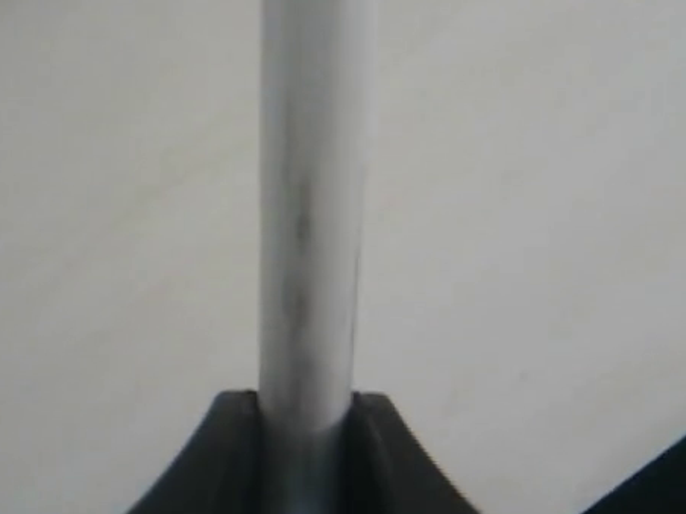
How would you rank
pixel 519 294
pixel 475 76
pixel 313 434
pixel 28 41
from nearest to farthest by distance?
pixel 313 434
pixel 28 41
pixel 475 76
pixel 519 294

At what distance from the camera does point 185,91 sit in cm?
21.6

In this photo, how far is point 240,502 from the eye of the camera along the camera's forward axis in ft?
0.285

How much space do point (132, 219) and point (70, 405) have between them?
64mm

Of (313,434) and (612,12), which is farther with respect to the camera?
(612,12)

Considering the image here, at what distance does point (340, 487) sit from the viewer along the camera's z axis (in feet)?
0.383

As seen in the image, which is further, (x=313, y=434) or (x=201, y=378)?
(x=201, y=378)

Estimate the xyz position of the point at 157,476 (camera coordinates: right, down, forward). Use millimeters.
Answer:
(-63, 74, 250)

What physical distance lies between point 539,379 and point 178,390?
0.133 m

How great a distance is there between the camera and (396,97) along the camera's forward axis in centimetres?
23.4

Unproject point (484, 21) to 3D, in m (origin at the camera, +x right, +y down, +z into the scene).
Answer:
(0.044, -0.073, 0.235)

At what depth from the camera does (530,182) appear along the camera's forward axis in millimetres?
258

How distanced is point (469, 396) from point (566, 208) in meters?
0.076

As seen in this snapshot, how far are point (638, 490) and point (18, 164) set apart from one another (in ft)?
0.869

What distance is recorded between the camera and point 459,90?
24.0 cm

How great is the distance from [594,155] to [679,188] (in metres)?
0.038

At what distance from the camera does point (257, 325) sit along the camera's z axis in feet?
0.806

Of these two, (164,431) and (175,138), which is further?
(164,431)

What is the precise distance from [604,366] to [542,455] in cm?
4.2

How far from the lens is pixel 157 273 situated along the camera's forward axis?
230 mm

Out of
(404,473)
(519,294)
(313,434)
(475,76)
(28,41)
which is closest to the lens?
(404,473)

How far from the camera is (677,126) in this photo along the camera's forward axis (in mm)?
268

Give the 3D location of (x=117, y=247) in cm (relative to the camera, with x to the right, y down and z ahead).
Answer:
(-6.9, -0.3, 22.4)
